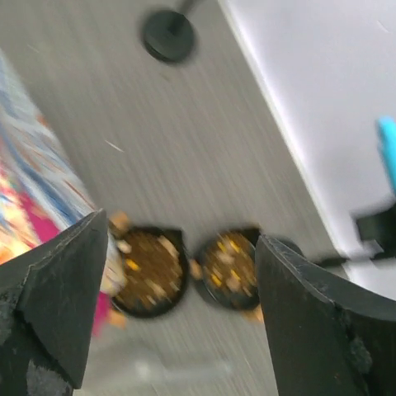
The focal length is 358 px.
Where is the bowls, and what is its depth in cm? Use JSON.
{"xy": [151, 270], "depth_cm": 49.4}
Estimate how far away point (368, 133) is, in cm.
58.2
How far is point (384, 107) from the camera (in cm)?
54.8
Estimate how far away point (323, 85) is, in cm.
61.9
